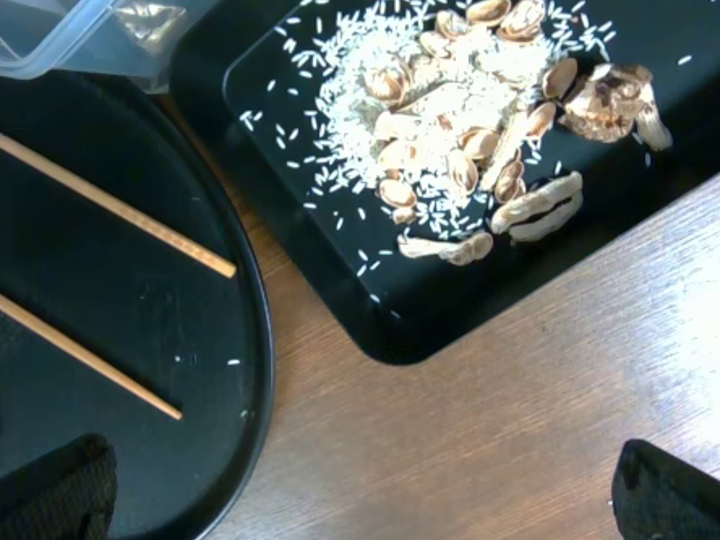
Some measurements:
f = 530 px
[request] L/R offset to the black tray @ (174, 320) from the tips, in cm? Roughly is fine. Tell me briefly.
[reply] 11 cm to the left, approximately.
[request] What forward distance along the gripper's axis separates the fingertips from the black tray @ (174, 320), in cm? Roughly is fine. Tell me briefly.
[reply] Close to 20 cm.
